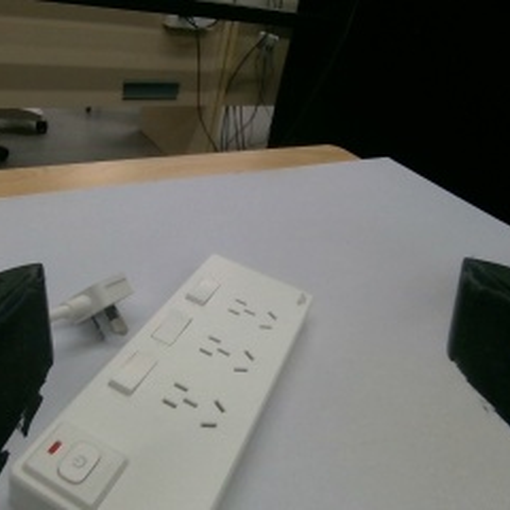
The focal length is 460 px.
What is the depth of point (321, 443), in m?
0.267
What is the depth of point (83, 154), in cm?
192.9
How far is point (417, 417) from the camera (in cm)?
29.5
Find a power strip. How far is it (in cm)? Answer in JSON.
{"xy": [162, 392], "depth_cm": 24.6}
